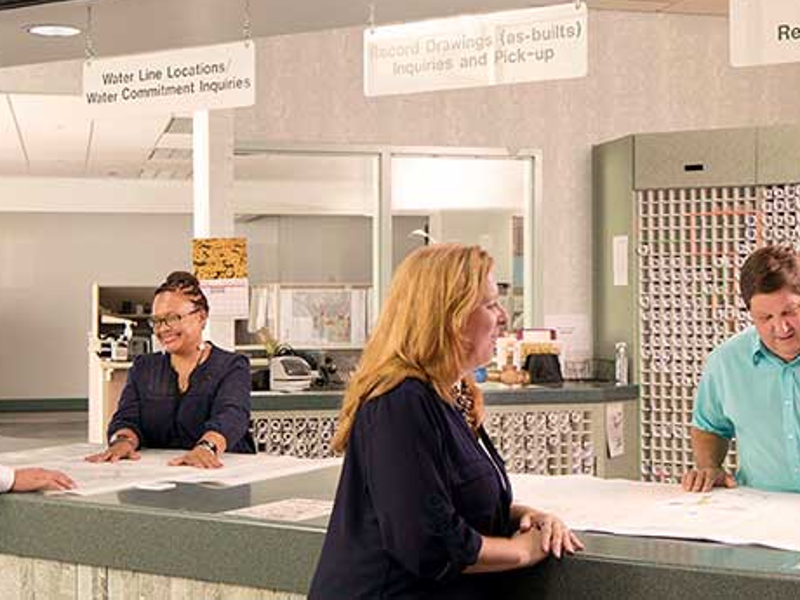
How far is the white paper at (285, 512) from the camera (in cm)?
373.6
